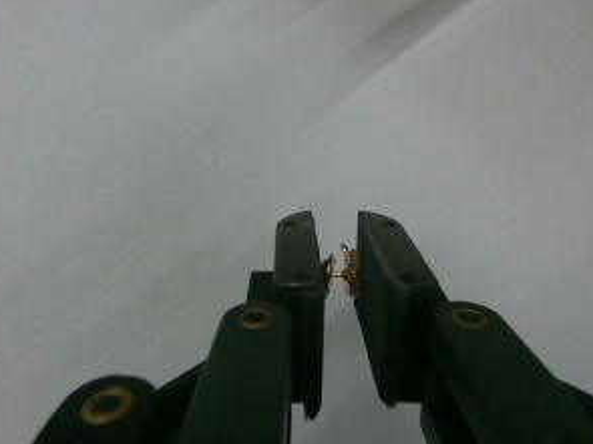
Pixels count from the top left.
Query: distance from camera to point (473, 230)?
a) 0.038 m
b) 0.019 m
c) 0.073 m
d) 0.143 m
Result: d)
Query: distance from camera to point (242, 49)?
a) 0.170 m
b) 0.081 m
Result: a)
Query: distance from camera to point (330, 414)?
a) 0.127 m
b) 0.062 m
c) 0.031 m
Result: a)
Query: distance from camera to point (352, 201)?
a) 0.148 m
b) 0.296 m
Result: a)
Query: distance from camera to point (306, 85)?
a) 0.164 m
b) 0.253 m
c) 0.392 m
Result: a)
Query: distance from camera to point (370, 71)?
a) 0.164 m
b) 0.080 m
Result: a)
